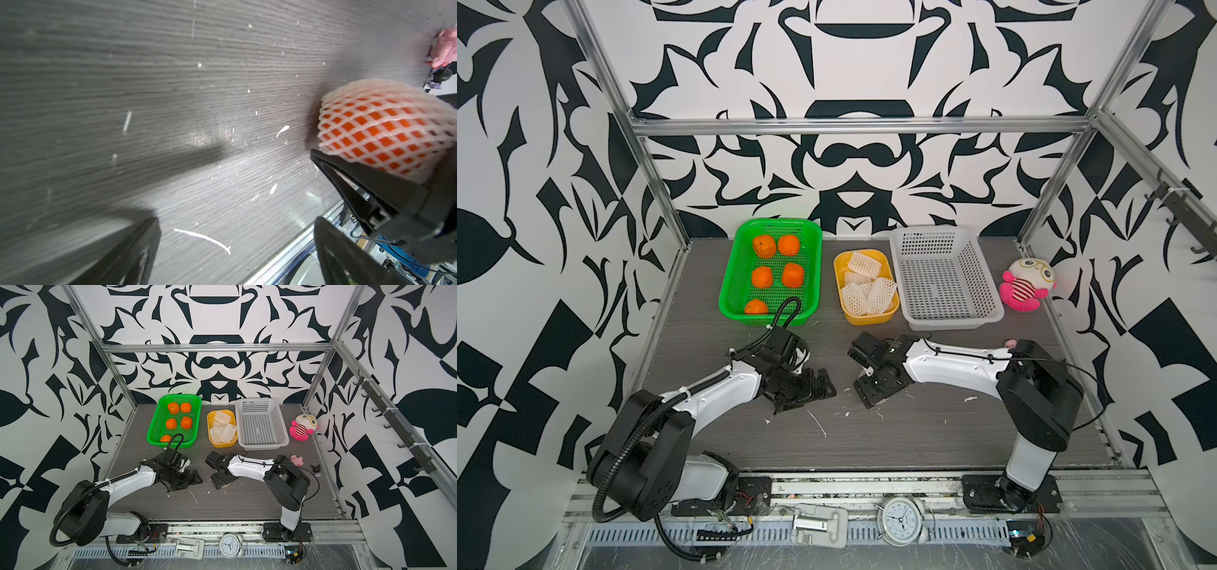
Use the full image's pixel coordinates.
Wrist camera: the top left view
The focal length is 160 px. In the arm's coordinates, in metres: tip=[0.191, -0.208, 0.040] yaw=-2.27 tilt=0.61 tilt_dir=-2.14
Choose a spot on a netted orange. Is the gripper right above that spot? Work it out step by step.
Netted orange: pixel (365, 133)
Where the gripper would land: (211, 198)
Error right in the image ≈ 0.113 m
Error up in the image ≈ 0.038 m
Image right, in the arm's axes = (cos(yaw), sin(yaw)) = (cos(-2.27), sin(-2.27)) = (-0.644, -0.765)
Image up, in the arm's axes = (-sin(yaw), cos(yaw)) = (0.765, -0.644)
Move = error right × image right + error up × image up = 0.113 × (-0.644, -0.765) + 0.038 × (0.765, -0.644) = (-0.044, -0.111) m
New position = tip + move = (0.191, -0.208) + (-0.044, -0.111) = (0.147, -0.319) m
Distance to move = √((-0.044)² + (-0.111)²) = 0.119 m
Lined up (within 0.02 m)? 0.119 ≥ 0.02, so no
